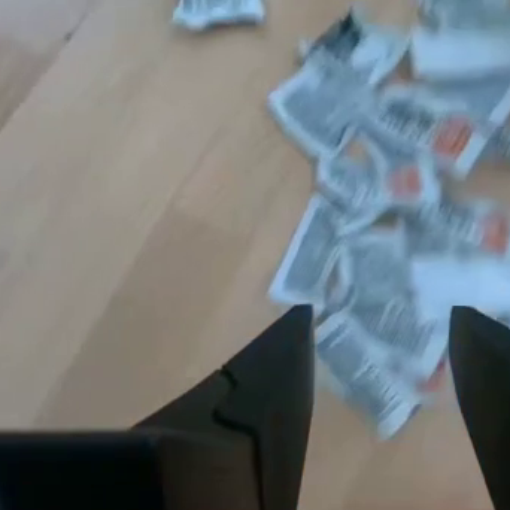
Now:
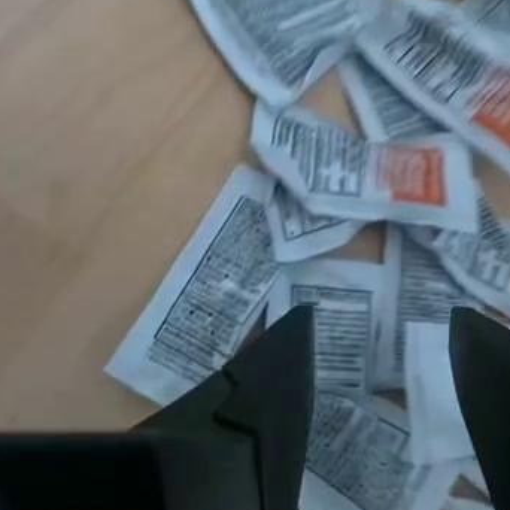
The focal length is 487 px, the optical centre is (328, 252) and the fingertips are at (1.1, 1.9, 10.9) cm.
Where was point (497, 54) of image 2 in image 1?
[441, 111]
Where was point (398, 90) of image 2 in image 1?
[389, 141]
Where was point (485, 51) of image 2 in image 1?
[433, 112]
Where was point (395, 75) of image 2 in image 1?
[387, 134]
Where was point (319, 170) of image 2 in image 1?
[354, 189]
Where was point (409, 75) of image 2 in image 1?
[394, 132]
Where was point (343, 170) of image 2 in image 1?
[366, 187]
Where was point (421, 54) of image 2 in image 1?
[397, 121]
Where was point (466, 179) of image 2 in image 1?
[432, 181]
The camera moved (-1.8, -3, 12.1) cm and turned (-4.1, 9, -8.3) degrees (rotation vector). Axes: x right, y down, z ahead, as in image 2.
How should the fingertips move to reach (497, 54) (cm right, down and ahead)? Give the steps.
Same point in image 1: (441, 111)
Lens distortion: small
Without the rotation = (441, 111) rotated by (4.1, -9, 8.3) degrees = (386, 89)
Shift in x = 386 - 497 = -111 px
Pixels from centre = 386 - 328 = 58 px
Depth = (focal length * move right - pixels from centre * move ahead) / shift = (487 * (-1.8) - 58 * 12.1) / (-111) = (-876.6 - 701.8) / (-111) = -1578.4 / (-111) = 14.2 cm
Right of the camera = (x - centre x) * depth / focal length = (497 - 328) * 14.2 / 487 = 4.9 cm
Down from the camera = (y - centre y) * depth / focal length = (54 - 252) * 14.2 / 487 = -5.8 cm
Offset = (right, down, depth) - fingertips = (4.9, -5.8, 14.2) - (1.1, 1.9, 10.9) = (3.8, -7.7, 3.3) cm
Is that point where the fingertips would close? no
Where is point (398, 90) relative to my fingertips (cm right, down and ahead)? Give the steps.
Same point in image 1: (389, 141)
Lens distortion: small
Without the rotation = (389, 141) rotated by (4.1, -9, 8.3) degrees = (331, 110)
Shift in x = 331 - 398 = -67 px
Pixels from centre = 331 - 328 = 3 px
Depth = (focal length * move right - pixels from centre * move ahead) / shift = (487 * (-1.8) - 3 * 12.1) / (-67) = (-876.6 - 36.3) / (-67) = -912.9 / (-67) = 13.6 cm
Right of the camera = (x - centre x) * depth / focal length = (398 - 328) * 13.6 / 487 = 2.0 cm
Down from the camera = (y - centre y) * depth / focal length = (90 - 252) * 13.6 / 487 = -4.5 cm
Offset = (right, down, depth) - fingertips = (2.0, -4.5, 13.6) - (1.1, 1.9, 10.9) = (0.9, -6.4, 2.7) cm
Is that point where the fingertips would close? no
